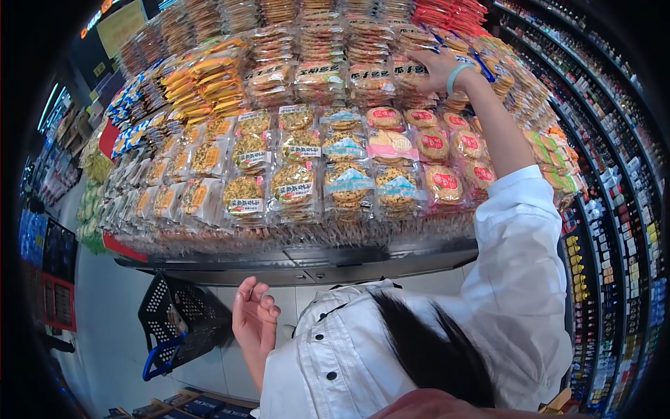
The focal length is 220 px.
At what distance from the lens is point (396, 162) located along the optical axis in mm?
384

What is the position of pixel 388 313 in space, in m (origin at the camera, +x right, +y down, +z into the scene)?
(0.047, 0.106, 0.238)

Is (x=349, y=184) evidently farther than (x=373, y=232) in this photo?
No

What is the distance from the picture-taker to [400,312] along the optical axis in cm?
23.3

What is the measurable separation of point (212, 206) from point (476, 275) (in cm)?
42.5

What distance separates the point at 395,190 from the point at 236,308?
0.323m

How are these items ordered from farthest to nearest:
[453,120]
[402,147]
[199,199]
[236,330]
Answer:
1. [453,120]
2. [402,147]
3. [199,199]
4. [236,330]

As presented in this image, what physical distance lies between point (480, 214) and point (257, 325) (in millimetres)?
404

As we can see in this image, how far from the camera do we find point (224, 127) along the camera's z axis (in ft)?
1.229

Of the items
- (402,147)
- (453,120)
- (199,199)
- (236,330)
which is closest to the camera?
(236,330)

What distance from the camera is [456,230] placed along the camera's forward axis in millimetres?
521

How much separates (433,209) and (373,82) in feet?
0.898

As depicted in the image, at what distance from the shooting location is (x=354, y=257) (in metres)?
0.762

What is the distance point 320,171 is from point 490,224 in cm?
28.5

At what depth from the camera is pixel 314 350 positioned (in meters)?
0.237

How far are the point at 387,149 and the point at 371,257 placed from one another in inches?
19.67

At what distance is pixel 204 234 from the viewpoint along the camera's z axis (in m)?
0.408

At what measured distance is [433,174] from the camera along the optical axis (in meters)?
0.346

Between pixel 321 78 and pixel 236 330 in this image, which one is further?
pixel 321 78

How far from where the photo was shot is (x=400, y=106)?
1.369 ft

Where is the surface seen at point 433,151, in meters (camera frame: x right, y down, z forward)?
(0.163, -0.141, 0.380)

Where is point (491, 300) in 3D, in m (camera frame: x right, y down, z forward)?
(0.150, 0.080, 0.181)

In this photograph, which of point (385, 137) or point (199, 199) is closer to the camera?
point (199, 199)
